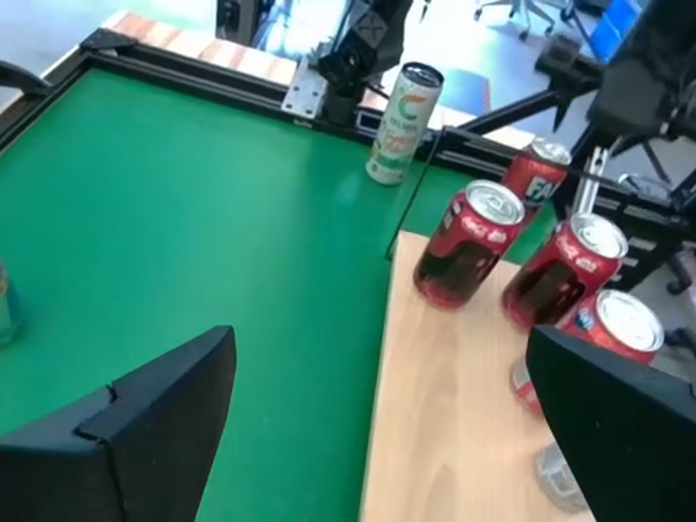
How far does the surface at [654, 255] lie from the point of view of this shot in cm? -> Roughly 82.6 cm.
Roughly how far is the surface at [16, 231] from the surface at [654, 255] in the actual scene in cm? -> 94.5 cm or so.
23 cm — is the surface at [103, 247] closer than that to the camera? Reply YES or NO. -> NO
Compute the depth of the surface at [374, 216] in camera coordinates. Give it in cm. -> I'd say 62.6 cm.
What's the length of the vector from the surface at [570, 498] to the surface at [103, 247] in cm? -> The distance is about 48.2 cm.
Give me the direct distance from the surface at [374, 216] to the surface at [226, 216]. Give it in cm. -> roughly 19.3 cm
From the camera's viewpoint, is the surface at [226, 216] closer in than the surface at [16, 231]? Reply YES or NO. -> NO
